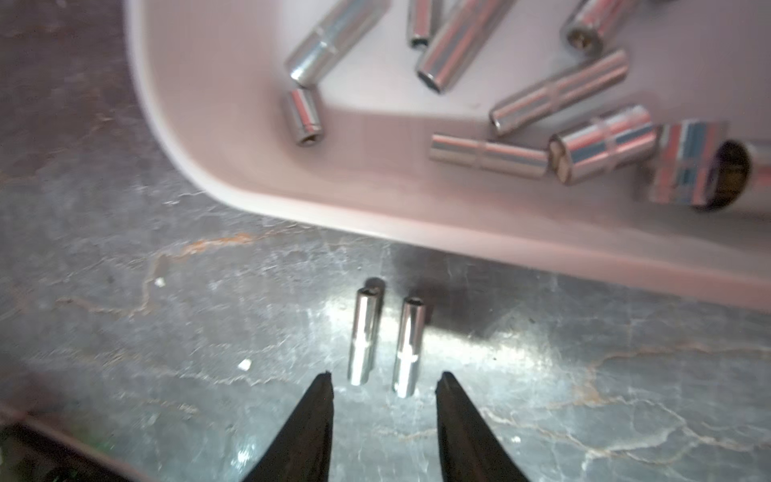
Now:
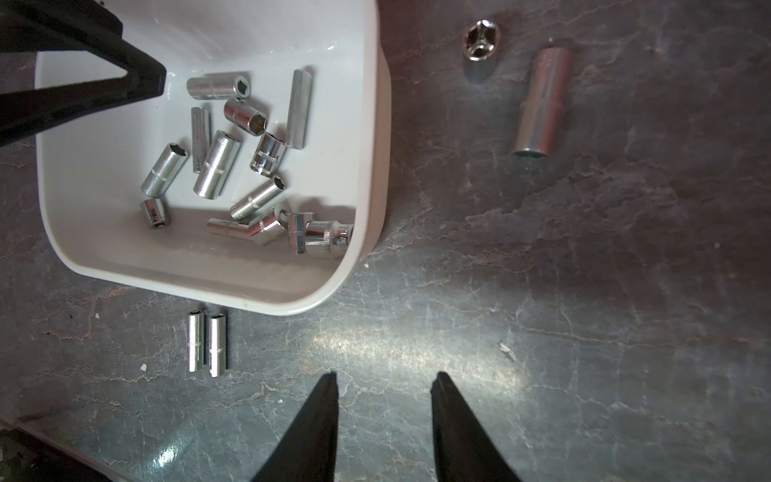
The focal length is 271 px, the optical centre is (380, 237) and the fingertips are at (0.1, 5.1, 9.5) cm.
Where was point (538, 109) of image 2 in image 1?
out of view
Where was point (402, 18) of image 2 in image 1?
out of view
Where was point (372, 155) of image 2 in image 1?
out of view
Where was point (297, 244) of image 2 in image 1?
[676, 184]
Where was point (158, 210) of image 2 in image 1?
[305, 112]
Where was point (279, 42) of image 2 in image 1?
out of view
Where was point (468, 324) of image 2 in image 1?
out of view
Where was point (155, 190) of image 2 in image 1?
[310, 71]
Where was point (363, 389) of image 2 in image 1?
[705, 440]
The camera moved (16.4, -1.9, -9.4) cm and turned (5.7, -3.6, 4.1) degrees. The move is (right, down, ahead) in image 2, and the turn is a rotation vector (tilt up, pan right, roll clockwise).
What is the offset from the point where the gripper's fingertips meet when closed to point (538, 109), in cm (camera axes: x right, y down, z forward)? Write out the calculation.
In image 1: out of view, so can't triangulate
Depth by eye ≈ 13.3 cm
Right of the camera ≈ 7.8 cm
Down from the camera ≈ -5.9 cm
From the fingertips = (right, down, depth) - fingertips = (7.8, -5.9, 13.3) - (0.1, 5.1, 9.5) = (7.7, -11.0, 3.8) cm
Between the fingers? no
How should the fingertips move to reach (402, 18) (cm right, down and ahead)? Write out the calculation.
In image 1: out of view, so can't triangulate
Depth by eye ≈ 16.9 cm
Right of the camera ≈ 1.4 cm
Down from the camera ≈ -12.8 cm
From the fingertips = (right, down, depth) - fingertips = (1.4, -12.8, 16.9) - (0.1, 5.1, 9.5) = (1.3, -17.9, 7.4) cm
Between the fingers? no
